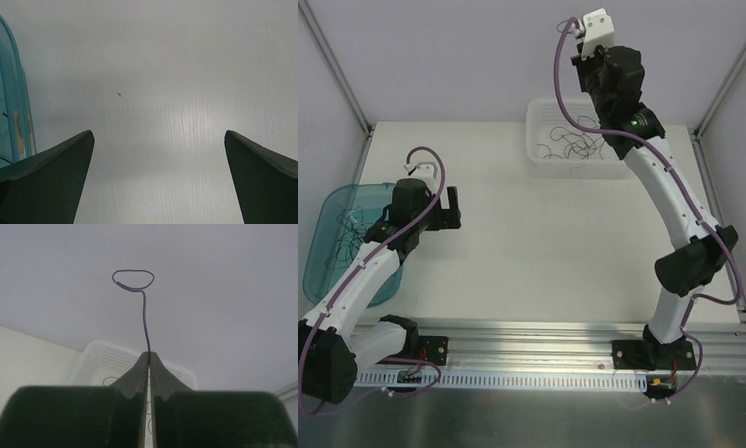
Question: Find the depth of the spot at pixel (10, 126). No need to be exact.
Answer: The camera is 8 inches from the spot at pixel (10, 126).

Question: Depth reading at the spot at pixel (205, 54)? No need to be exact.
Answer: Roughly 12 inches from the viewpoint.

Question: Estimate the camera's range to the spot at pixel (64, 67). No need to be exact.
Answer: 11 inches.

